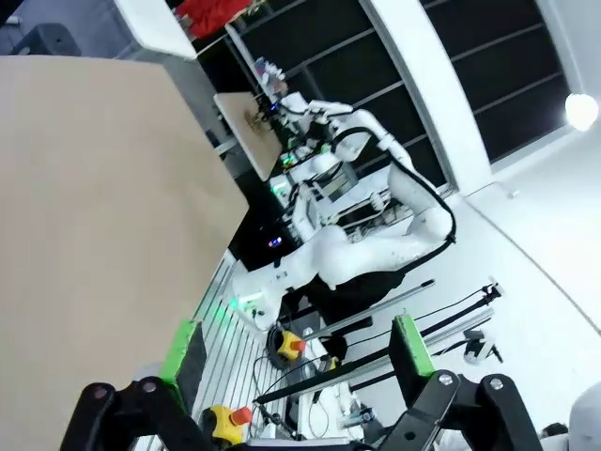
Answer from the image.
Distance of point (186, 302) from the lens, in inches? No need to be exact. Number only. 24
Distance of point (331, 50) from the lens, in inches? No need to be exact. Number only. 162
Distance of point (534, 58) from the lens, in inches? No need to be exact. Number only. 145
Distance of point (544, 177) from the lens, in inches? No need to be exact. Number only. 136
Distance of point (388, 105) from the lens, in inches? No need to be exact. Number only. 174
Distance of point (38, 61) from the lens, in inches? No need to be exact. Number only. 17
